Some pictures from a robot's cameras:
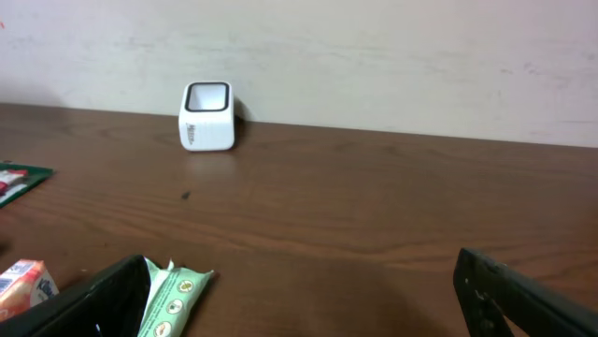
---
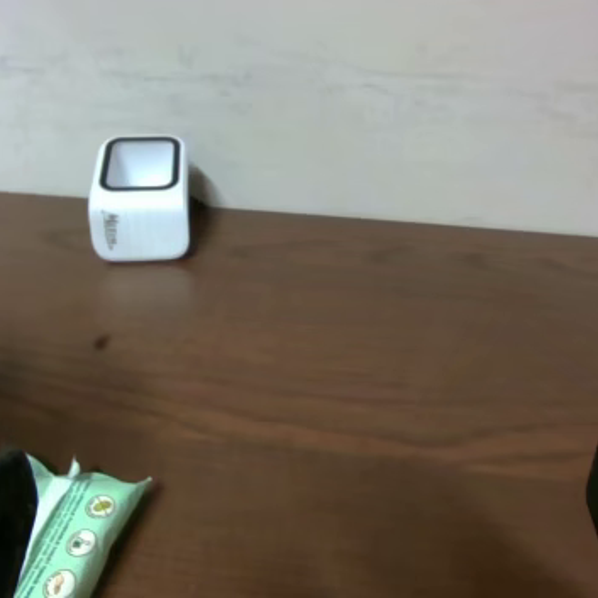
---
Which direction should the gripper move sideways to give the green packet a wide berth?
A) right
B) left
A) right
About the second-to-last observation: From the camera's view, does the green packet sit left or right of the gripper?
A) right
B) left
B) left
